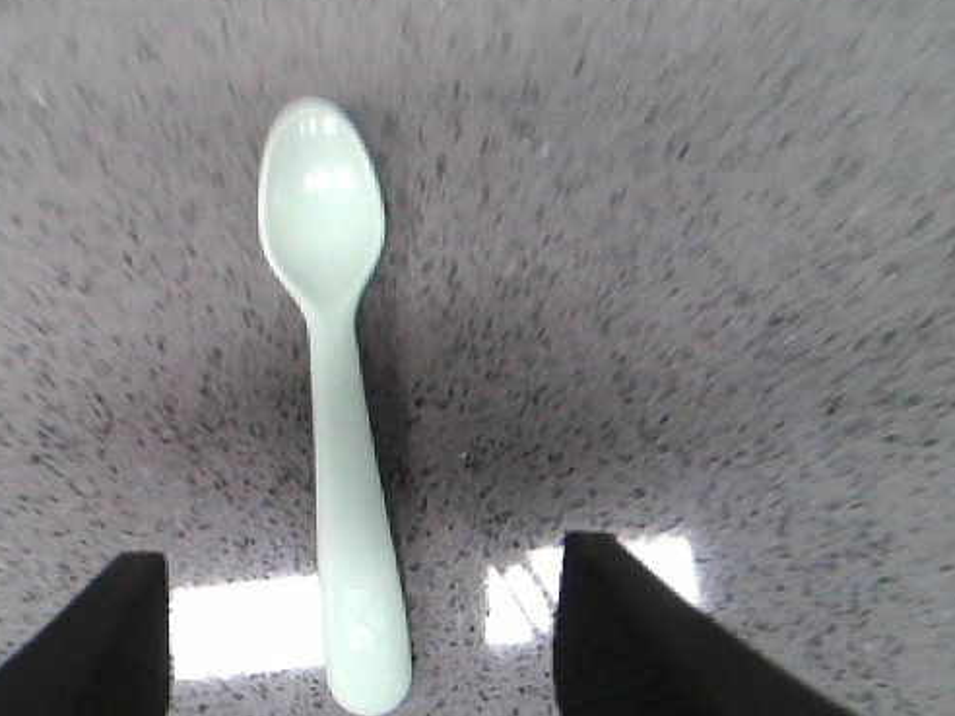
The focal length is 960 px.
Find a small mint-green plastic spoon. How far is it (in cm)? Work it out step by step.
Position in the image: (323, 210)
Edge pixels: (314, 99), (351, 711)
Size in pixels = sqrt((351 - 314)^2 + (711 - 99)^2) = 613 px
Real size: about 16.0 cm
Distance = focal length * real size / size in pixels = 960 * 16.0 / 613 = 25.1 cm
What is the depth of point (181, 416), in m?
0.264
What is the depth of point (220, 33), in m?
0.269
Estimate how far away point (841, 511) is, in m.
0.249
